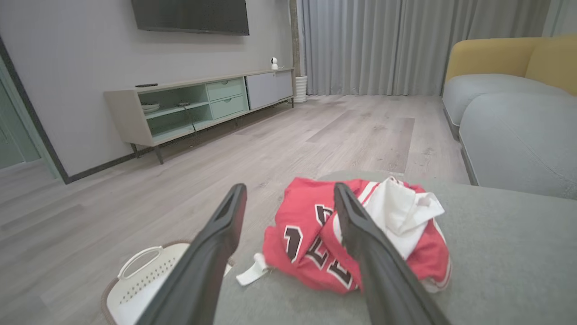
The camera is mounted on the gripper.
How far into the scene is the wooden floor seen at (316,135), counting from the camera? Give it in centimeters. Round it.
182 cm
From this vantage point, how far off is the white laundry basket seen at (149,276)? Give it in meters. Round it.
0.53 m
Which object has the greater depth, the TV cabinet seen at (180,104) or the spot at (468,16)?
the spot at (468,16)
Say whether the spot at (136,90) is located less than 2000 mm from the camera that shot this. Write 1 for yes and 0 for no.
1
